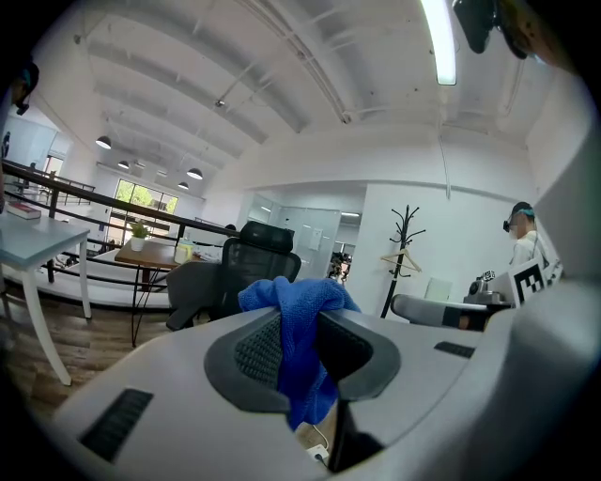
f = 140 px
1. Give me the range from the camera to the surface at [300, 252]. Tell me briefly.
Close to 465 centimetres.
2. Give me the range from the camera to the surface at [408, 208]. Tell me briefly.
Close to 127 centimetres.
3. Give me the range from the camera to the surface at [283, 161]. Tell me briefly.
Close to 297 centimetres.
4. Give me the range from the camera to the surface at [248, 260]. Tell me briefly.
Close to 90 centimetres.
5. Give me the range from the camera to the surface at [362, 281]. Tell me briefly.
Close to 163 centimetres.
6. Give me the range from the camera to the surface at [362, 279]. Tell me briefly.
Close to 164 centimetres.
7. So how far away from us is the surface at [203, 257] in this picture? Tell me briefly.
The surface at [203, 257] sits about 107 centimetres away.
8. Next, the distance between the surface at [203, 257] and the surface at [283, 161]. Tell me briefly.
Approximately 273 centimetres.
